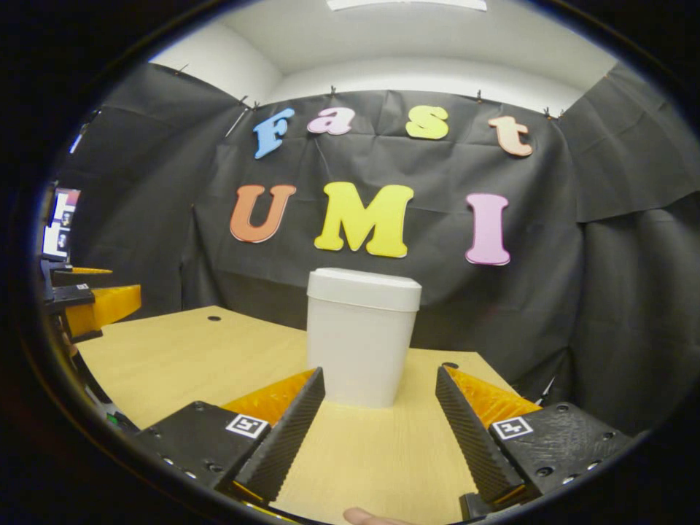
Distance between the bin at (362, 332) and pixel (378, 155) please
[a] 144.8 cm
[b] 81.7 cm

b

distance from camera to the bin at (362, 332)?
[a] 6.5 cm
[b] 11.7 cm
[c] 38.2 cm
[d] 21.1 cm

c

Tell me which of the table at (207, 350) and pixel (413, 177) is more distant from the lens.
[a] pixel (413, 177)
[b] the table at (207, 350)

a

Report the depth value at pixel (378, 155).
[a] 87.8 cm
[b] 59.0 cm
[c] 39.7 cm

a

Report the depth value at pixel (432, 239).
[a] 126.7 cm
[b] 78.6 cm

b

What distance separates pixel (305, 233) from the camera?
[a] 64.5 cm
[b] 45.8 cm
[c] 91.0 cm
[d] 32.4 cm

c

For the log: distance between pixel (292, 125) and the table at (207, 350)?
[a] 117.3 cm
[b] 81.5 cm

a

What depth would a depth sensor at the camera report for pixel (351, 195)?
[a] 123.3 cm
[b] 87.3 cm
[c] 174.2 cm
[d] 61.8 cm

b

